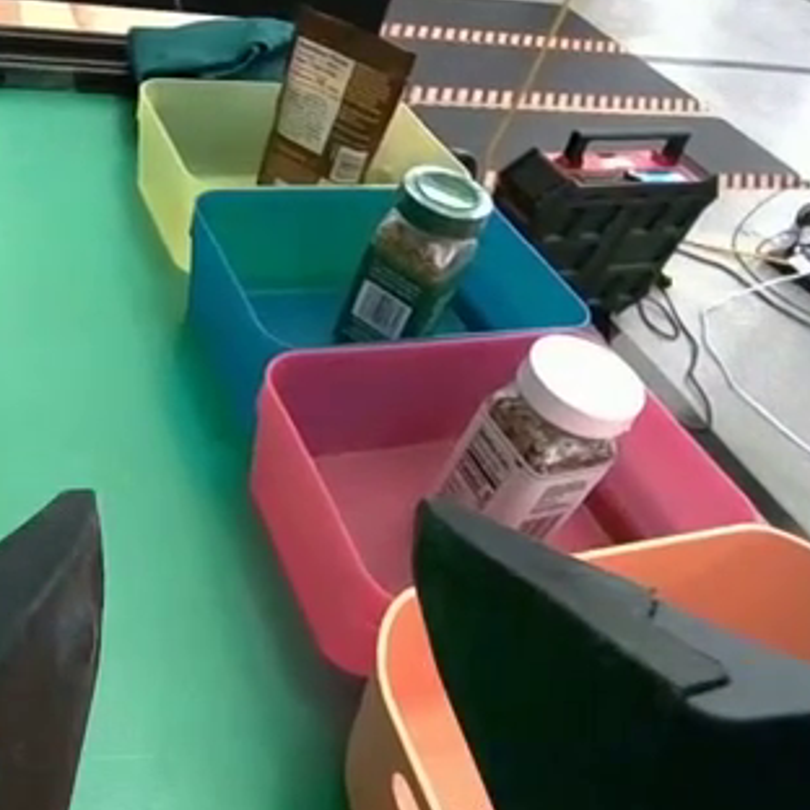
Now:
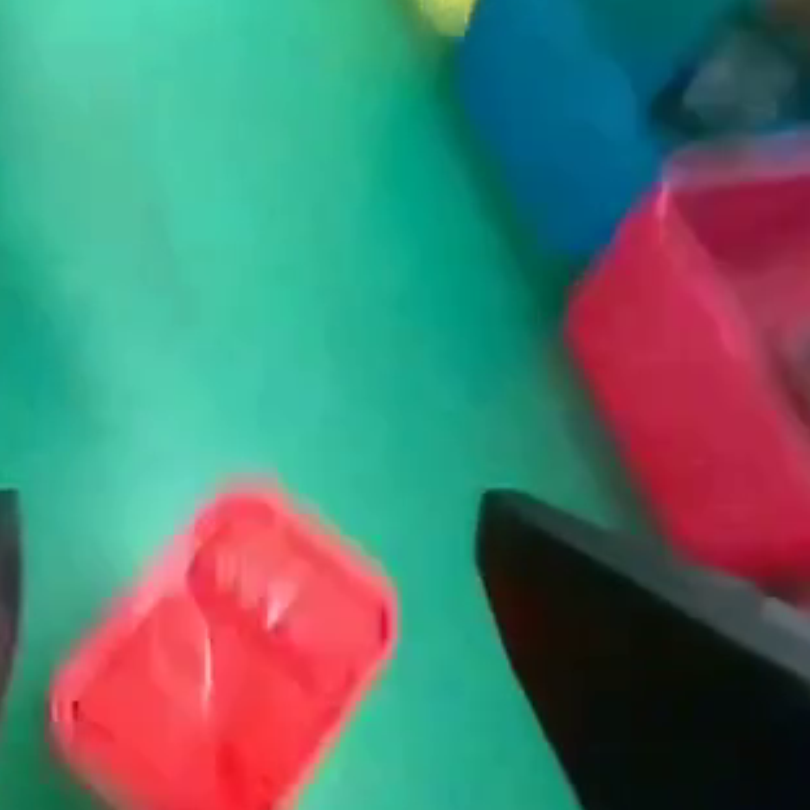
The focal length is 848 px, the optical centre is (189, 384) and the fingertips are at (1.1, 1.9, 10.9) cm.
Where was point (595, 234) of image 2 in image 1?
[260, 420]
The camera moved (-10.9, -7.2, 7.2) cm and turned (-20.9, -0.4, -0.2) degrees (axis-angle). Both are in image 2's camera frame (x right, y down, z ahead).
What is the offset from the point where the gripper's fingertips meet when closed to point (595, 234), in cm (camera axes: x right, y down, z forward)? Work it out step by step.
Match in image 1: (260, 420)
Lens distortion: small
With the camera's turn undone = (260, 420) rotated by (20.9, 0.4, 0.2) degrees = (270, 101)
Parallax in x = 270 - 595 = -325 px
Pixels from centre = 270 - 189 = 81 px
Depth = (focal length · move right - pixels from centre · move ahead) / parallax = (848 · (-10.9) - 81 · 7.2) / (-325) = (-9243.2 - 583.2) / (-325) = -9826.4 / (-325) = 30.2 cm
Right of the camera ≈ 14.6 cm
Down from the camera ≈ -5.4 cm
Offset = (right, down, depth) - fingertips = (14.6, -5.4, 30.2) - (1.1, 1.9, 10.9) = (13.5, -7.3, 19.3) cm
If I closed now, would that point be between the fingertips? no
